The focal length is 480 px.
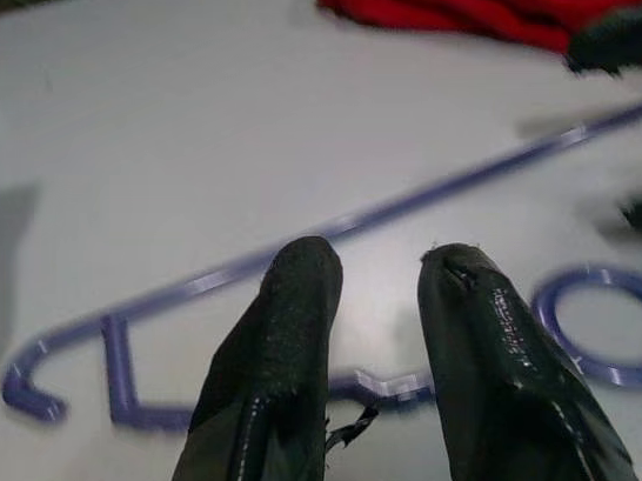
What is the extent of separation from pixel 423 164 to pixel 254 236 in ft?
0.283

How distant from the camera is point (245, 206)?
0.220 metres

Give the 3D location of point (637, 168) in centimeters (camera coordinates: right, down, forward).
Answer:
(13.5, -3.1, 19.8)

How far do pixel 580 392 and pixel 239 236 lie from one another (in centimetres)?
16.1

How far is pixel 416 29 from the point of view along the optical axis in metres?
0.339

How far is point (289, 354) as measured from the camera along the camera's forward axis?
6.5 centimetres

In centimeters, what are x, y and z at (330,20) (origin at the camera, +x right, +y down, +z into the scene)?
(0.8, -18.0, 38.6)

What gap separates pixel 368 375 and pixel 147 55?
1.139 feet

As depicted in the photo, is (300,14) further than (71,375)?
Yes

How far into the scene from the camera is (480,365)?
6.6 cm

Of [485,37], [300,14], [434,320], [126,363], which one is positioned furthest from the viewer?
[300,14]

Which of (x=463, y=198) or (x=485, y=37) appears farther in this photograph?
(x=485, y=37)

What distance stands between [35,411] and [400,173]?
0.166 meters

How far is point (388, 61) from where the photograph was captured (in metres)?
0.310

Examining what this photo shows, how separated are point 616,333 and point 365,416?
83 millimetres

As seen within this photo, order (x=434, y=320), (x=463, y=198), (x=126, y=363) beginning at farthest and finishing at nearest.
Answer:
1. (x=463, y=198)
2. (x=126, y=363)
3. (x=434, y=320)

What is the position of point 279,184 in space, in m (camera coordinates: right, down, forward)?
(-0.020, -0.027, 0.230)

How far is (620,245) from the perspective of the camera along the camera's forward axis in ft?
0.558

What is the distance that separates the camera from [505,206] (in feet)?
0.637

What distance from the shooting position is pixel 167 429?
14.4 centimetres

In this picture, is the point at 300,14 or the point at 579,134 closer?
the point at 579,134

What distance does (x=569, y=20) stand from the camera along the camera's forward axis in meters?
0.271

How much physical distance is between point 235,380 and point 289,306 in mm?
14
